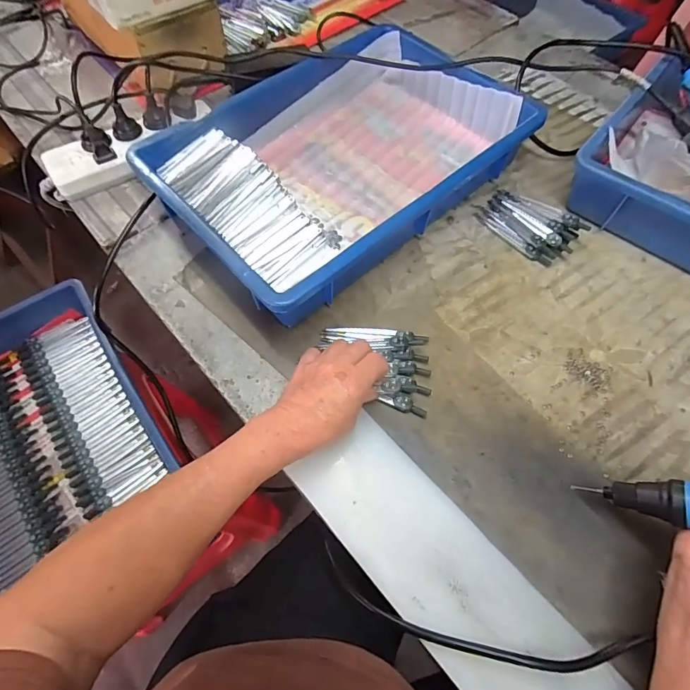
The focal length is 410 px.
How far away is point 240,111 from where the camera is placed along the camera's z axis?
524mm

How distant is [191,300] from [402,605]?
36.4 centimetres

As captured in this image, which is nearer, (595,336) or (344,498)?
(344,498)

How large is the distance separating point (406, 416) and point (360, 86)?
0.511 m

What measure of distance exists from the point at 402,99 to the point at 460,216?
22.5 cm

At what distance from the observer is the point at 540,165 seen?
0.564m

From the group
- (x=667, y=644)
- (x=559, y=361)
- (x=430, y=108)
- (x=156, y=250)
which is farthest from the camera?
(x=430, y=108)

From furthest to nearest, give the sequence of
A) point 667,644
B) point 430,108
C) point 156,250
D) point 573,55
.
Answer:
point 573,55 → point 430,108 → point 156,250 → point 667,644

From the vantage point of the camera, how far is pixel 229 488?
296 millimetres

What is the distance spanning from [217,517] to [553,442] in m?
0.308

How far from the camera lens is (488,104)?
54.0 cm

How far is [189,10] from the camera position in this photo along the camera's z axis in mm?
555

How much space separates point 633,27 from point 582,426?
986 millimetres

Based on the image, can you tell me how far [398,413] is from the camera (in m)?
0.404

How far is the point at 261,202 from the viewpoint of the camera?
0.453 m

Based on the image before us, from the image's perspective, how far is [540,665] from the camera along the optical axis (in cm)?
30.4

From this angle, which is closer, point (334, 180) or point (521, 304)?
point (521, 304)

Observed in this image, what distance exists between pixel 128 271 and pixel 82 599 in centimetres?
35.2

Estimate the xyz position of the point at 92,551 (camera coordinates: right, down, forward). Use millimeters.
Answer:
(-152, 124, 250)

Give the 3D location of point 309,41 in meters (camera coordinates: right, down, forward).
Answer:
(-0.060, -0.512, 0.701)

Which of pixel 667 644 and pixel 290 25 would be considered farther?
pixel 290 25

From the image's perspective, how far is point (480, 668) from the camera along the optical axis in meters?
0.310

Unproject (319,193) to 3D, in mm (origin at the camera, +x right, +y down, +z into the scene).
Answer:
(-33, -194, 533)
